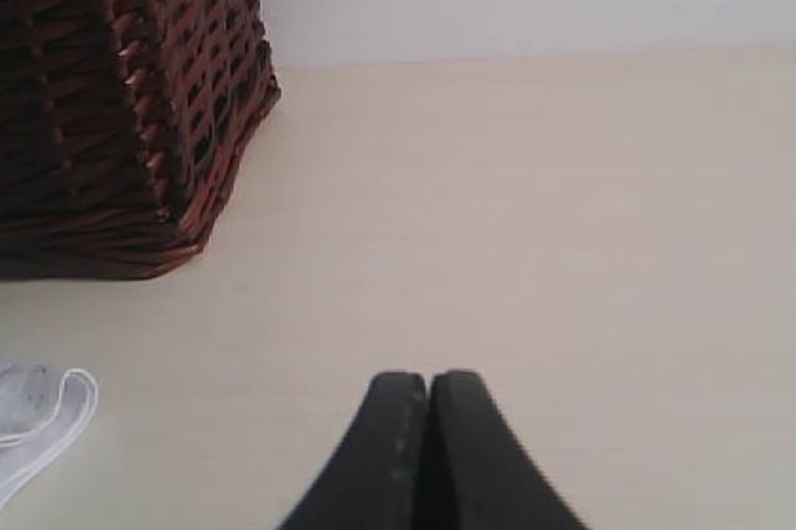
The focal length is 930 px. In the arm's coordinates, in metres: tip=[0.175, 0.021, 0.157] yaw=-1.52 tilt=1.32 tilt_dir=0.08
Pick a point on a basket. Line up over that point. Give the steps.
Basket: at (8, 27)
Spot straight below the gripper: below the picture
Offset right in the picture ~ -0.191 m
Offset up in the picture ~ 0.303 m
Picture right, in the arm's axes = (cos(yaw), sin(yaw)) = (cos(-1.52), sin(-1.52)) = (0.051, -0.999)
Picture up, in the arm's axes = (-sin(yaw), cos(yaw)) = (0.999, 0.051)
Move = offset right * picture right + offset up * picture up = -0.191 * (0.051, -0.999) + 0.303 * (0.999, 0.051) = (0.293, 0.206) m
New position = tip + move = (0.175, 0.021) + (0.293, 0.206) = (0.468, 0.227) m
Length of the move = sqrt(0.293**2 + 0.206**2) = 0.358 m
Lined up already (within 0.02 m)? 0.358 >= 0.02, so no
